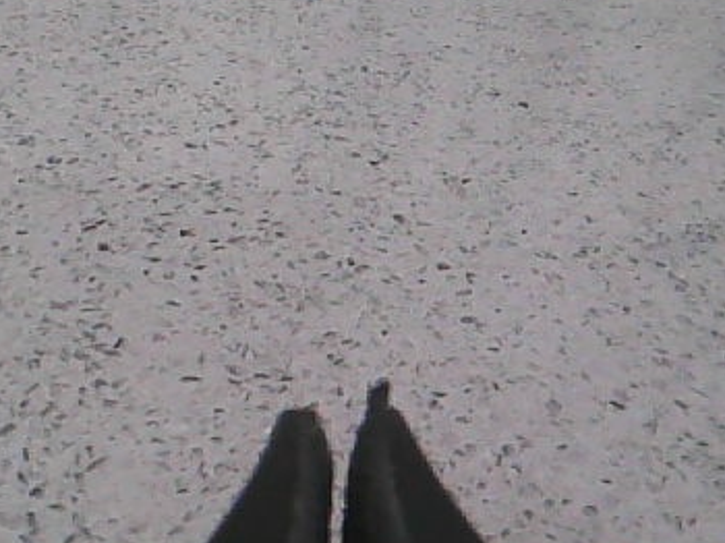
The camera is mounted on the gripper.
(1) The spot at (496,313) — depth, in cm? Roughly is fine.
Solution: About 21 cm
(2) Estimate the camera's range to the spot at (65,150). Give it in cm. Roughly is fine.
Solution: About 23 cm
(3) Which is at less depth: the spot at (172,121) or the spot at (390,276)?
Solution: The spot at (390,276)
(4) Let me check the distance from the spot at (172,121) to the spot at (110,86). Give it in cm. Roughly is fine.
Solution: About 2 cm
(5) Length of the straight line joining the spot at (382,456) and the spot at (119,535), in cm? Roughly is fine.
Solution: About 7 cm
